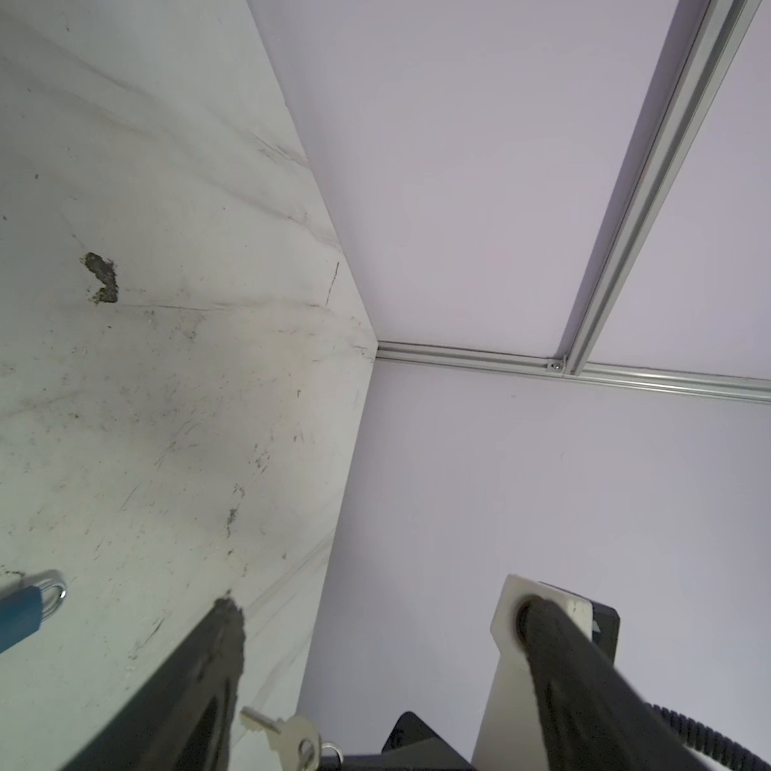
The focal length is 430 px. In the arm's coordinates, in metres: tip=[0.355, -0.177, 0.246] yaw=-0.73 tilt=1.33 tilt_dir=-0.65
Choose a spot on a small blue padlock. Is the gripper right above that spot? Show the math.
Small blue padlock: pixel (13, 621)
Where the gripper would land: left of the image
Error right in the image ~ 0.052 m
Error up in the image ~ -0.116 m
Image right, in the arm's axes = (cos(yaw), sin(yaw)) = (cos(-0.73), sin(-0.73)) = (0.745, -0.667)
Image up, in the arm's axes = (-sin(yaw), cos(yaw)) = (0.667, 0.745)
Move = error right * image right + error up * image up = 0.052 * (0.745, -0.667) + (-0.116) * (0.667, 0.745) = (-0.039, -0.121) m
Target = tip + move = (0.355, -0.177) + (-0.039, -0.121) = (0.316, -0.298) m
Distance to move = sqrt((-0.039)**2 + (-0.121)**2) = 0.127 m
Lined up (within 0.02 m)? 0.127 >= 0.02, so no
